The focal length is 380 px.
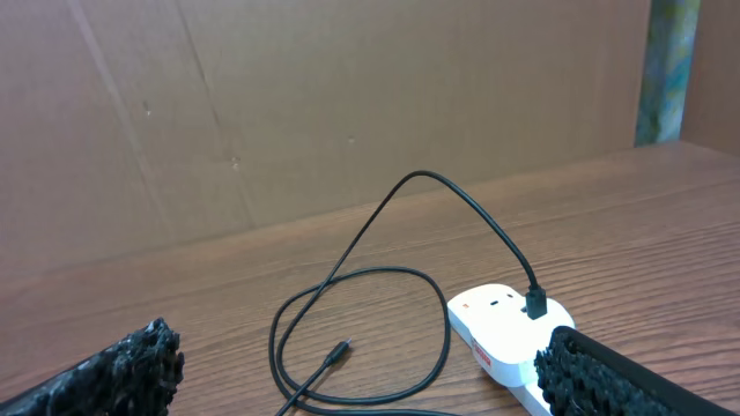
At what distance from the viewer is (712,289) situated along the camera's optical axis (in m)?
0.328

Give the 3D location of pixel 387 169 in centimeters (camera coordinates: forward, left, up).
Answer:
(62.8, -3.5, 6.2)

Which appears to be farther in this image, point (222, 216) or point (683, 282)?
point (222, 216)

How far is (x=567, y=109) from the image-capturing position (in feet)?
2.002

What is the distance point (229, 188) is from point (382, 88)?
11.72 inches

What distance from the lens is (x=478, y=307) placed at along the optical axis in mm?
327

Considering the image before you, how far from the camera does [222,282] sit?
1.649 ft

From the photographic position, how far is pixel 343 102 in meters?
0.581

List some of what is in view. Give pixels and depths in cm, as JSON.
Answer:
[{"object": "socket", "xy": [502, 324], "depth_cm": 26.9}]

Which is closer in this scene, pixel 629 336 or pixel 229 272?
pixel 629 336

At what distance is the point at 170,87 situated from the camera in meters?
0.555

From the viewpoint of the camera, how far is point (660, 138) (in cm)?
64.1

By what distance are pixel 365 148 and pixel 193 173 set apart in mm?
283

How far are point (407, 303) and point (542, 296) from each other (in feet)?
0.532

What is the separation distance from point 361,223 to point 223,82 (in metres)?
0.296

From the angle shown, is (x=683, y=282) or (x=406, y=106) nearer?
(x=683, y=282)

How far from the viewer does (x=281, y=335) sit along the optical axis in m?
0.386

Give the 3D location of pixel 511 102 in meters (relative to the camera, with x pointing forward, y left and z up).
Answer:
(0.599, -0.232, 0.167)
